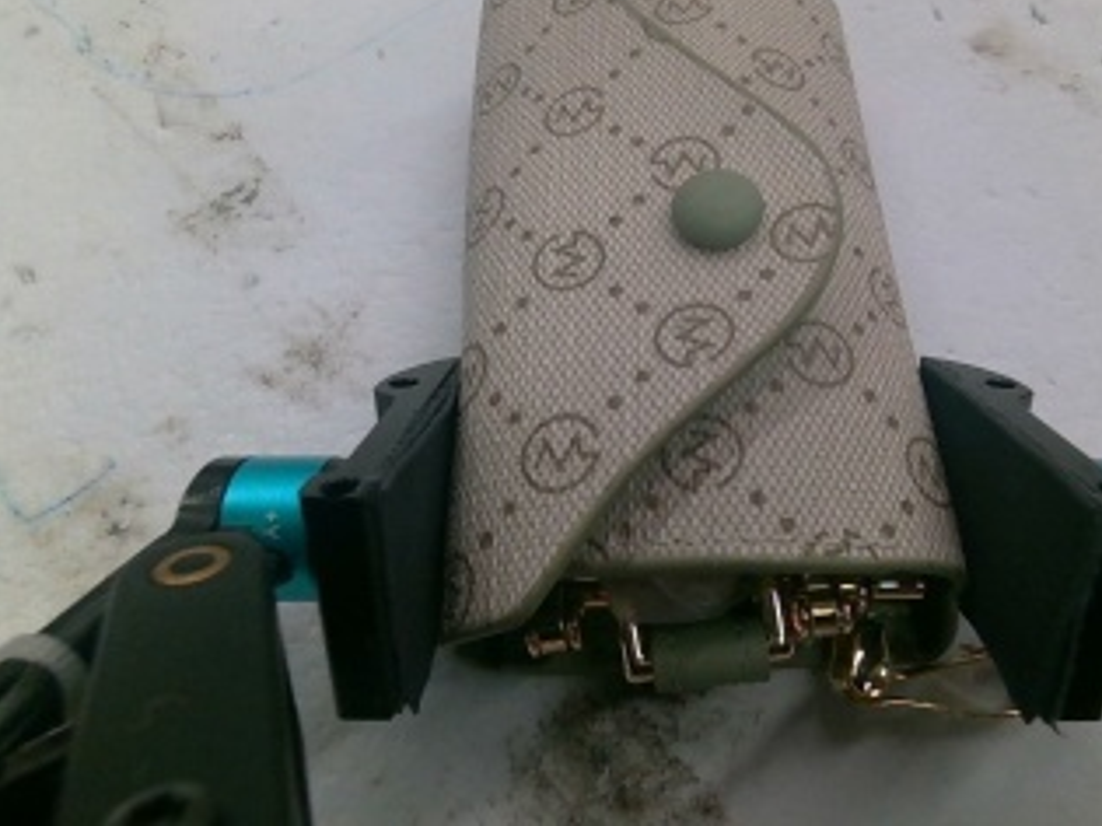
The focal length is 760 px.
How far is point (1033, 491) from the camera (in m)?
0.069
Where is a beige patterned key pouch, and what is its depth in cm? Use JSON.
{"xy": [701, 484], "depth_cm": 8.0}
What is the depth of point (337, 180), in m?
0.135
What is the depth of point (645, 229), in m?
0.090
